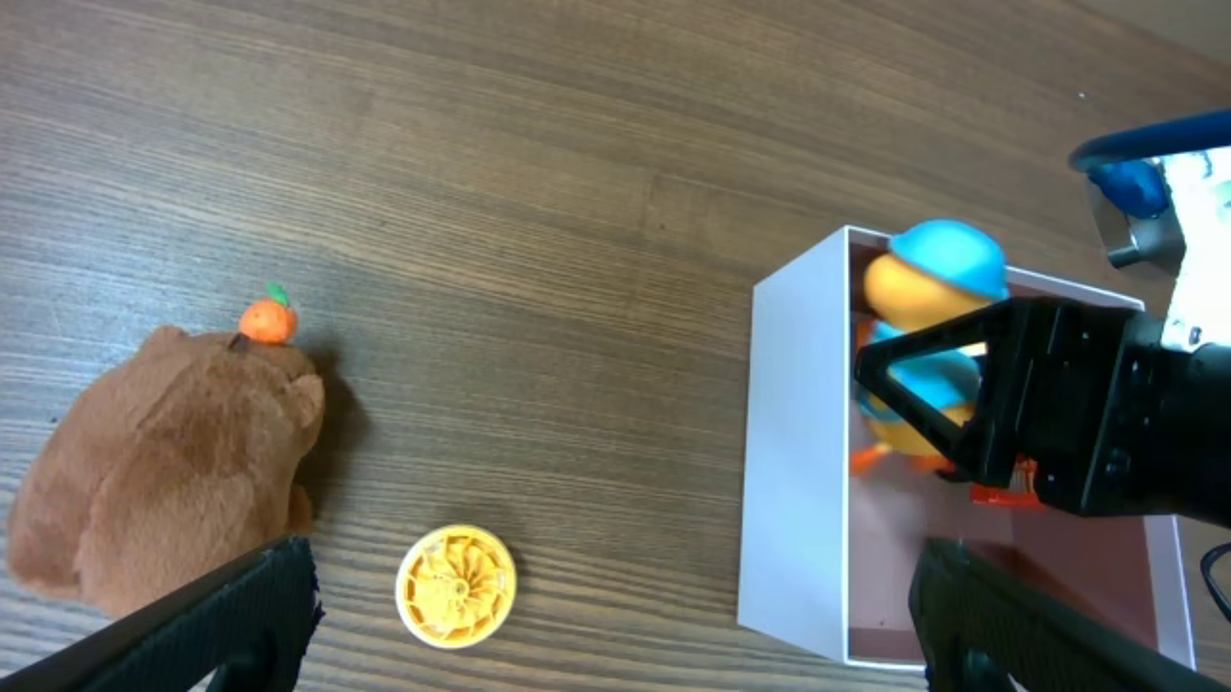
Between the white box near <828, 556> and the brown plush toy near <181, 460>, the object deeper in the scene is the white box.
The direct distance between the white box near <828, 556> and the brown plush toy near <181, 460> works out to 24.2 cm.
